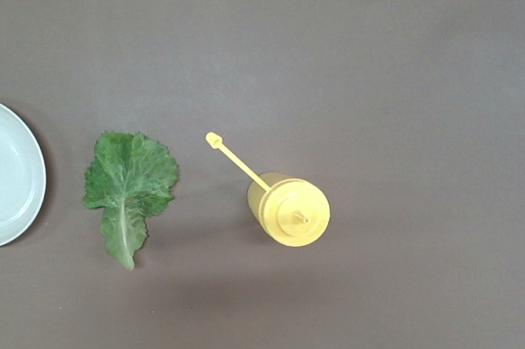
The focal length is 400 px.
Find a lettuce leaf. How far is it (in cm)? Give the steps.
Location: (132, 175)
Opposite edges: (100, 231), (151, 139)
Size in the image = sqrt((151 - 100)**2 + (231 - 139)**2) = 105 px
Physical size ~ 13.9 cm
Distance = focal length * physical size / size in the image = 400 * 13.9 / 105 = 53.0 cm
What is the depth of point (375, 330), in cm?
55.5
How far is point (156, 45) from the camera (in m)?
0.49
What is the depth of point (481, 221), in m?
0.53
